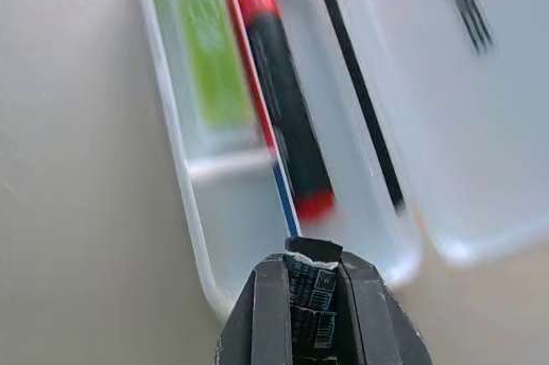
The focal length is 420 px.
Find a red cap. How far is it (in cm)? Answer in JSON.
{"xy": [315, 206], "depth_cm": 16.9}
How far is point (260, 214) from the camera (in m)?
0.174
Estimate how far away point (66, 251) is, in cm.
15.6
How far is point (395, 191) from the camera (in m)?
0.178
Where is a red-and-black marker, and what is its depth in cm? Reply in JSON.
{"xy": [287, 108], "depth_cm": 17.2}
